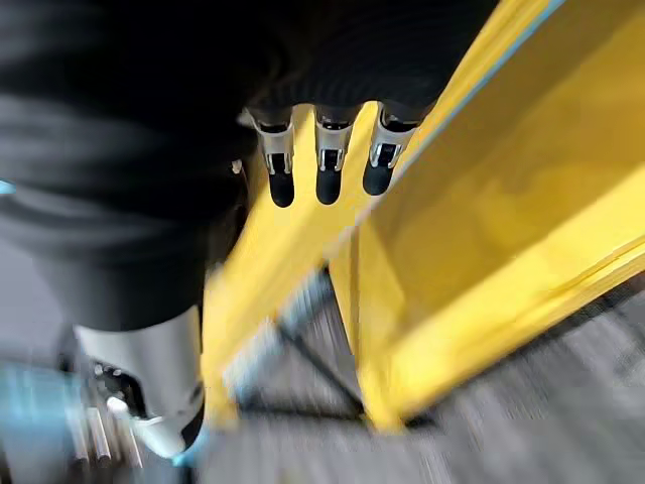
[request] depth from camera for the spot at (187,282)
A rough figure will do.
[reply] 7 cm
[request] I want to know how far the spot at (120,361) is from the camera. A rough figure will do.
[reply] 7 cm
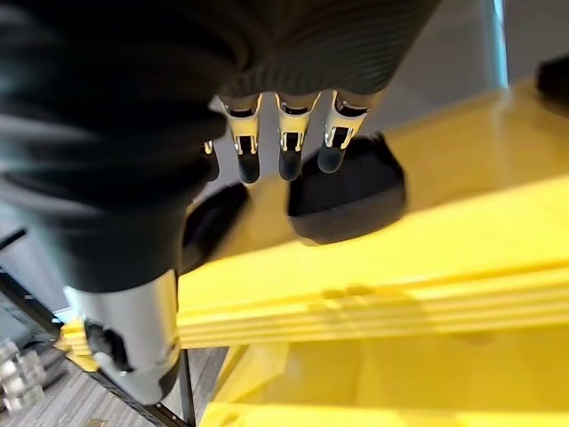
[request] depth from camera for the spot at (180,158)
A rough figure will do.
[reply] 6 cm
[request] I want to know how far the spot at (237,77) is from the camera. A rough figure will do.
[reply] 7 cm
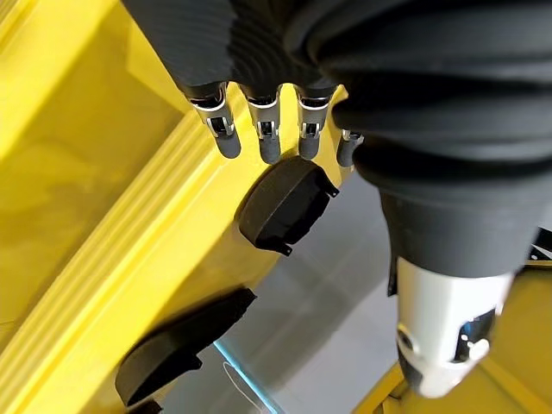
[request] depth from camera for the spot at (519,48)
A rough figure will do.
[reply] 4 cm
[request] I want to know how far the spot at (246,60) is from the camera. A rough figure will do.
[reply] 9 cm
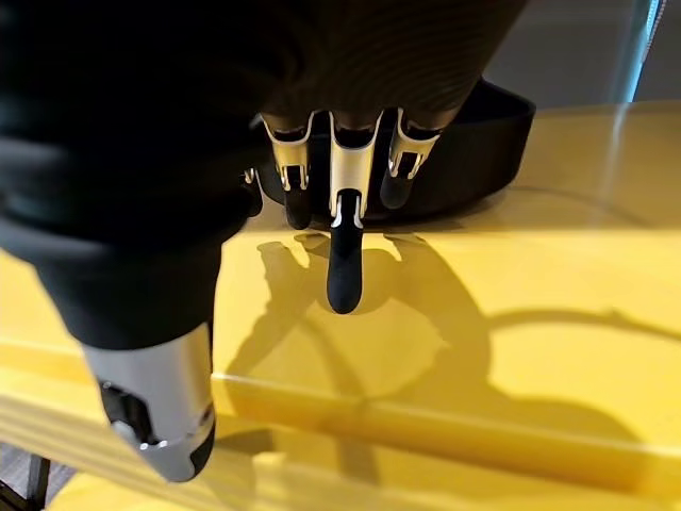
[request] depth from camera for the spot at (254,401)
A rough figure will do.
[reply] 10 cm
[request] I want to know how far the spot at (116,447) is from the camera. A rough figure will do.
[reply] 11 cm
